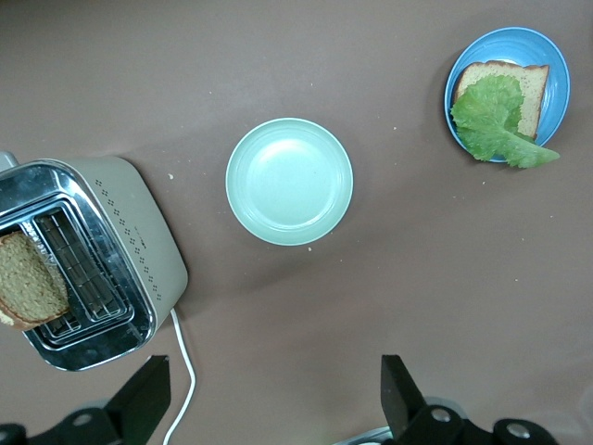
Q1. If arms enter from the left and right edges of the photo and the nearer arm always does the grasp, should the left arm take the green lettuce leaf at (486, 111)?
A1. no

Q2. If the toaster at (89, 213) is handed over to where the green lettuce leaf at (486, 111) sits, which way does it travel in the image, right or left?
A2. right

